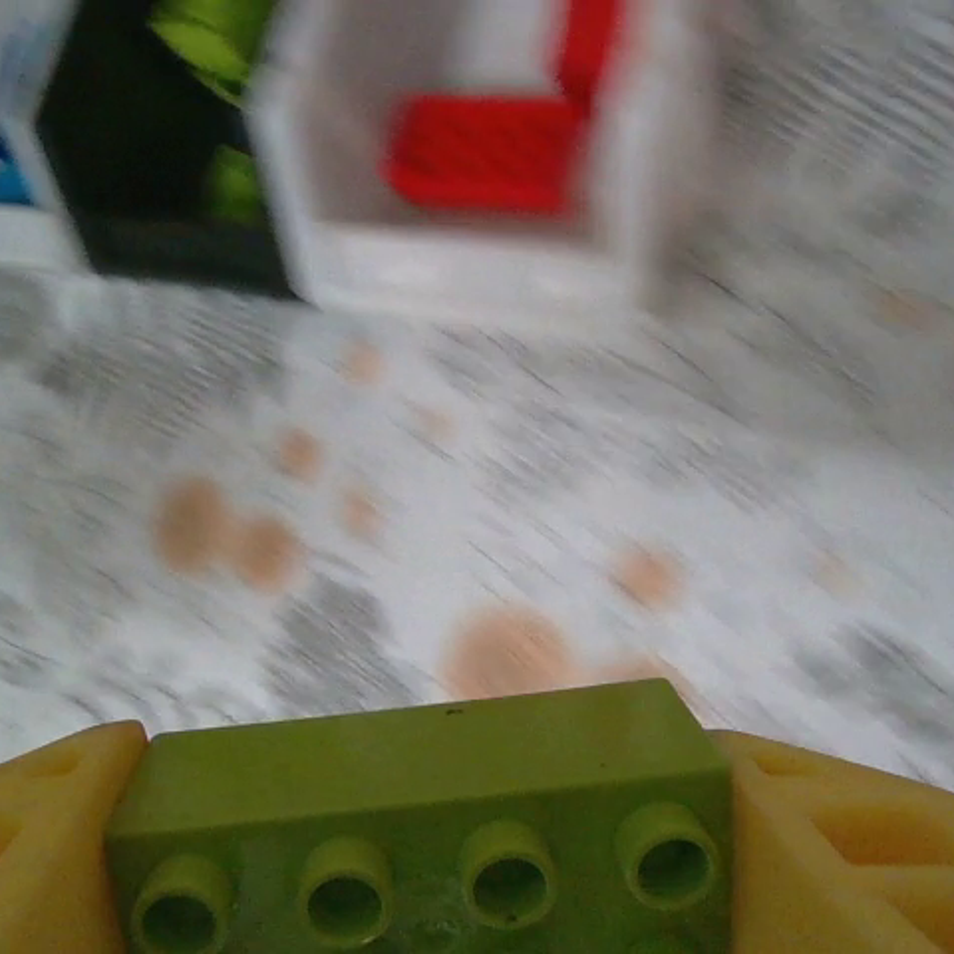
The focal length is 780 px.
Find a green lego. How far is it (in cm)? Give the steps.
Position in the image: (555, 823)
Edges: (114, 816), (730, 816)
Size in pixels = 730 − 114 = 616 px
Real size ≈ 6.1 cm
Distance = focal length × real size / size in pixels = 780 × 6.1 / 616 = 7.7 cm
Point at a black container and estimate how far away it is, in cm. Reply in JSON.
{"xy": [132, 130], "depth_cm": 32.3}
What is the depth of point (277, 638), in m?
0.286
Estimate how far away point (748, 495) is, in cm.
22.3
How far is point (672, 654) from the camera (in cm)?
22.4
